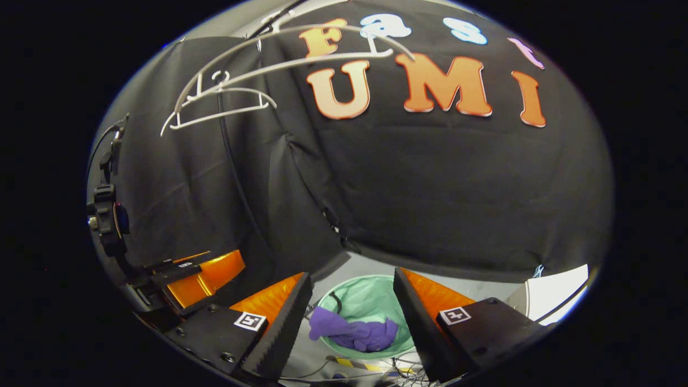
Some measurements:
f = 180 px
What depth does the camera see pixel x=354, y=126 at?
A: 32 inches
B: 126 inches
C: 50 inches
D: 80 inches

A

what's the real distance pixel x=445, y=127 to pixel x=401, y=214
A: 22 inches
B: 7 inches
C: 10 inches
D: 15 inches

A

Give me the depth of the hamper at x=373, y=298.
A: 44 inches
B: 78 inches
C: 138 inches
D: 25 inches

D

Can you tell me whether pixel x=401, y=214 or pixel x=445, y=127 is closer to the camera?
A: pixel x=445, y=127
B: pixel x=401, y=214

A

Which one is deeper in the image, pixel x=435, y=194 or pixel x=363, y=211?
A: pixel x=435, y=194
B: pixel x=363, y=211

B

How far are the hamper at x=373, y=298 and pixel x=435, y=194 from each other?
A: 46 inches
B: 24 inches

B

